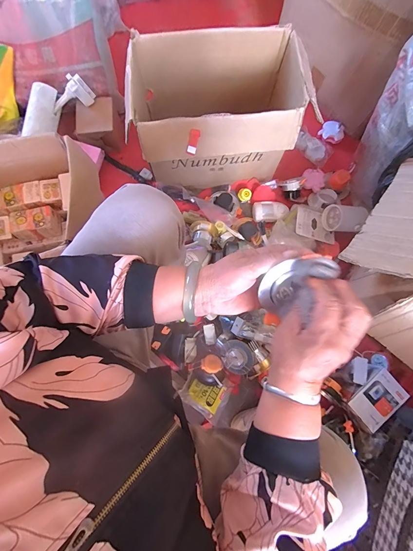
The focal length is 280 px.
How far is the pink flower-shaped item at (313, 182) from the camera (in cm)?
86.1
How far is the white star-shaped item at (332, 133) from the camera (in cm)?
88.7
